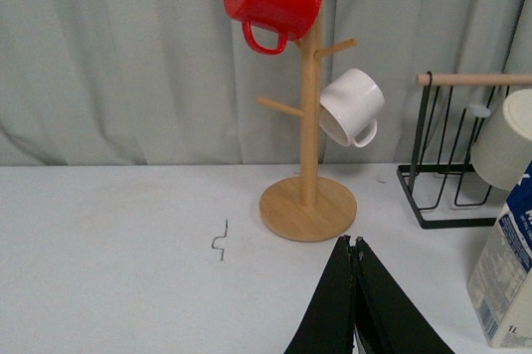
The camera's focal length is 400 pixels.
A curtain is lowered over the photo from its top edge. Which of the cup or the wooden mug tree gets covered first?
The cup.
If a scanner read this picture from top to bottom, which of the wooden mug tree or the cup would get scanned last?
The wooden mug tree.
